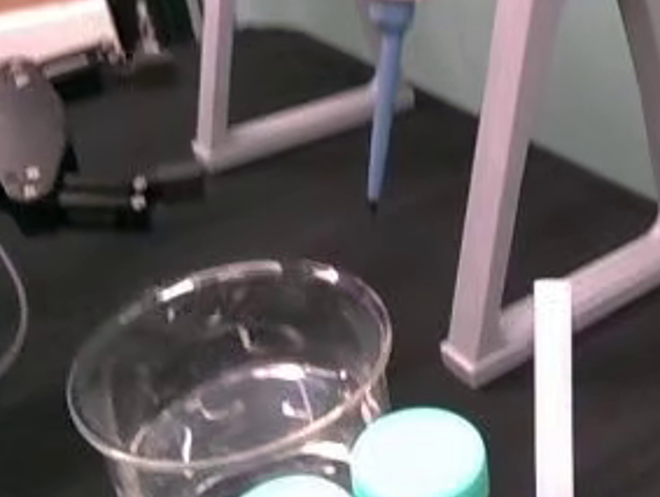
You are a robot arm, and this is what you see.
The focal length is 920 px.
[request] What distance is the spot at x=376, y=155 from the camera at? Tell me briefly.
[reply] Maybe 44.4 centimetres.
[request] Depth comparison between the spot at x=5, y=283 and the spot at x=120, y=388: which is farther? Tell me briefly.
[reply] Farther: the spot at x=5, y=283
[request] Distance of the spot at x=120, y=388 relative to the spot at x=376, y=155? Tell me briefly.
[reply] About 18.8 centimetres.
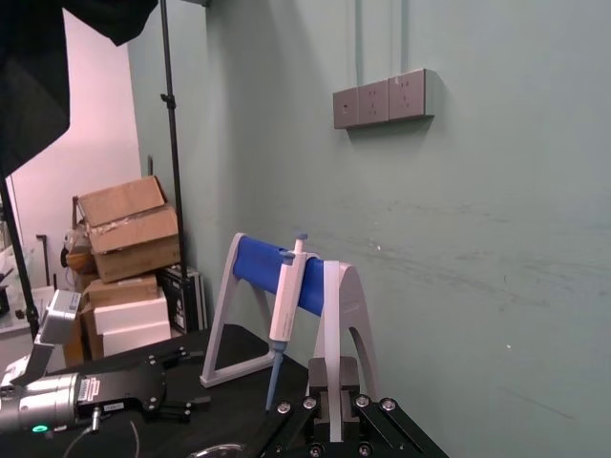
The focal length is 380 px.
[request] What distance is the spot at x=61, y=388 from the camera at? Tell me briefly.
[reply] Maybe 42.7 centimetres.
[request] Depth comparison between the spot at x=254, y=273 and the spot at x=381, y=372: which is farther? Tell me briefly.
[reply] Farther: the spot at x=381, y=372
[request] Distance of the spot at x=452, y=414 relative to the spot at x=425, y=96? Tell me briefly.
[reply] About 66.0 centimetres.
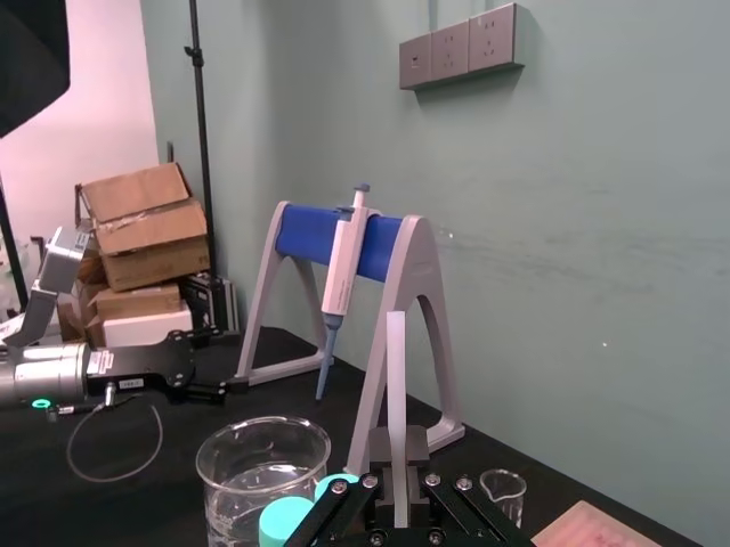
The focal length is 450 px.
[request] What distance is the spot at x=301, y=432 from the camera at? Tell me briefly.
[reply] Maybe 36.1 centimetres.
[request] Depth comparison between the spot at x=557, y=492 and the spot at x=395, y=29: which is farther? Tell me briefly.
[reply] Farther: the spot at x=395, y=29
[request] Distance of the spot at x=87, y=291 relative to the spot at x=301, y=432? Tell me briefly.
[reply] About 204.0 centimetres.
